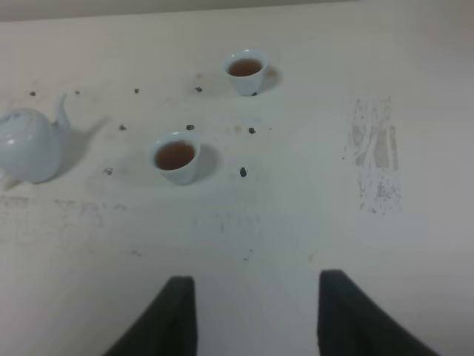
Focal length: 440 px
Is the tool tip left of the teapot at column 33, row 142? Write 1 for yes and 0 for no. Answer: 0
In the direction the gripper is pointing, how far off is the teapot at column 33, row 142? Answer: Around 0.36 m
